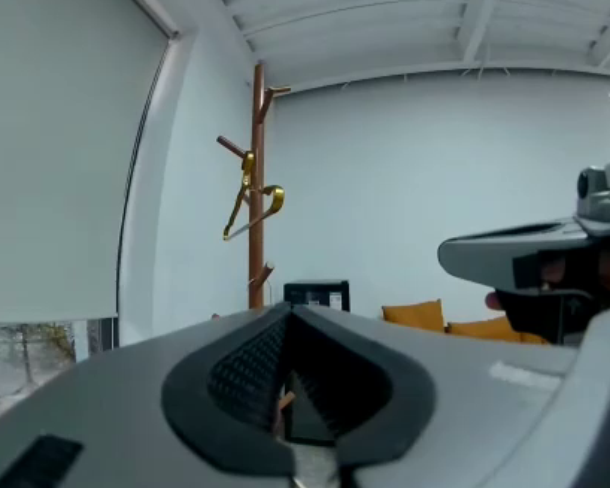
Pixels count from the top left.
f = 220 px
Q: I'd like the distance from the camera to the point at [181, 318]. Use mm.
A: Looks like 946 millimeters.
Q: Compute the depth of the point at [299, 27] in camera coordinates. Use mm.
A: 1273 millimeters or so.
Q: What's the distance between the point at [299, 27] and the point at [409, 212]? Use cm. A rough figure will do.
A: Just about 170 centimeters.
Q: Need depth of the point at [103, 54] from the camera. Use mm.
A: About 568 millimeters from the camera.
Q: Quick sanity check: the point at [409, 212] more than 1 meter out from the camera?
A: Yes
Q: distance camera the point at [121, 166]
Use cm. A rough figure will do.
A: Around 81 centimeters.
